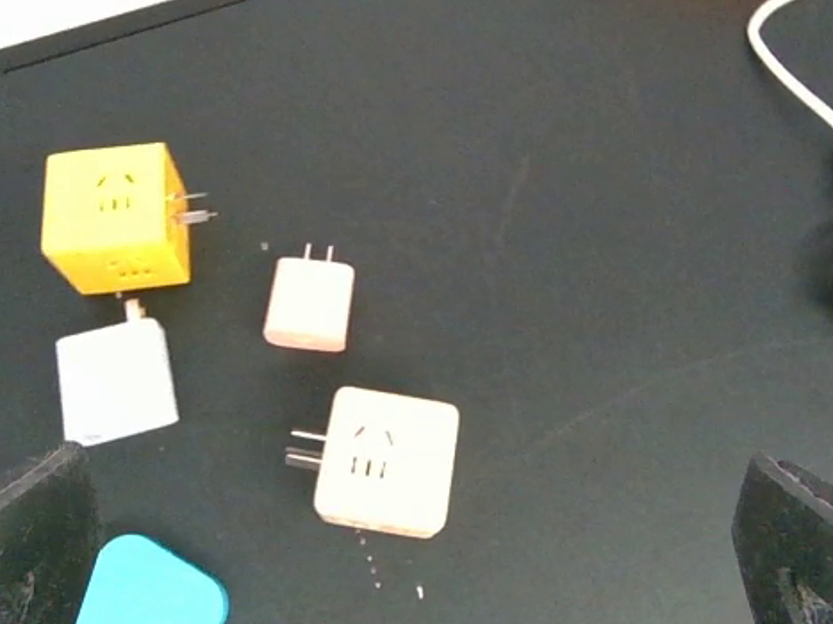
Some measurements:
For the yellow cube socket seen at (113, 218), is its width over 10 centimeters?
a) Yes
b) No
b
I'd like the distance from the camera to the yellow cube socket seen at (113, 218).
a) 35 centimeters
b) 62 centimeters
a
